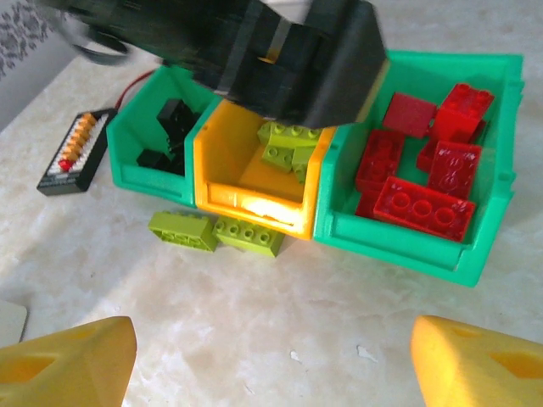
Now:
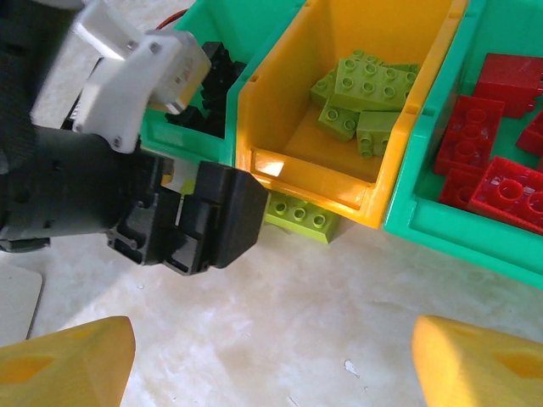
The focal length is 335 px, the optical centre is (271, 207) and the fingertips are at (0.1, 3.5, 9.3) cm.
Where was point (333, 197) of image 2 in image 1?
[273, 218]
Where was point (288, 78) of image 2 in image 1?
[235, 125]
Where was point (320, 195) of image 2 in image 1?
[263, 217]
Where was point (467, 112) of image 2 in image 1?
[378, 142]
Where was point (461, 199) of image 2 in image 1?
[372, 211]
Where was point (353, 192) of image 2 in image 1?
[287, 212]
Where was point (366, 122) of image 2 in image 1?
[299, 156]
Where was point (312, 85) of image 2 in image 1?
[258, 129]
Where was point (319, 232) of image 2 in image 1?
[265, 247]
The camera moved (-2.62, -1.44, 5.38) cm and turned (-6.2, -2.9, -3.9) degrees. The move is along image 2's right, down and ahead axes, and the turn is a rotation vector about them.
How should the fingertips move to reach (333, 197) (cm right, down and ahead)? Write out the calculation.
Same point in image 1: (273, 218)
Lens distortion: small
With the camera's turn undone = (273, 218) rotated by (6.2, 2.9, 3.9) degrees = (290, 182)
Disparity in x = 290 - 333 = -43 px
Pixels from centre = 290 - 271 = 19 px
Depth = (focal length × move right - pixels from centre × move ahead) / disparity = (335 × (-2.62) - 19 × 5.38) / (-43) = (-877.7 - 102.22) / (-43) = -979.92 / (-43) = 22.8 cm
Right of the camera = (x - centre x) × depth / focal length = (333 - 271) × 22.8 / 335 = 4.2 cm
Down from the camera = (y - centre y) × depth / focal length = (197 - 207) × 22.8 / 335 = -0.7 cm
Offset = (right, down, depth) - fingertips = (4.2, -0.7, 22.8) - (0.1, 3.5, 9.3) = (4.1, -4.2, 13.5) cm
Between the fingers? no
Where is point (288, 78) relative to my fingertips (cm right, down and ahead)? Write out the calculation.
Same point in image 1: (235, 125)
Lens distortion: small
With the camera's turn undone = (235, 125) rotated by (6.2, 2.9, 3.9) degrees = (258, 84)
Disparity in x = 258 - 288 = -30 px
Pixels from centre = 258 - 271 = -13 px
Depth = (focal length × move right - pixels from centre × move ahead) / disparity = (335 × (-2.62) - (-13) × 5.38) / (-30) = (-877.7 - (-69.94)) / (-30) = -807.76 / (-30) = 26.9 cm
Right of the camera = (x - centre x) × depth / focal length = (288 - 271) × 26.9 / 335 = 1.4 cm
Down from the camera = (y - centre y) × depth / focal length = (78 - 207) × 26.9 / 335 = -10.4 cm
Offset = (right, down, depth) - fingertips = (1.4, -10.4, 26.9) - (0.1, 3.5, 9.3) = (1.3, -13.9, 17.6) cm
Between the fingers? no
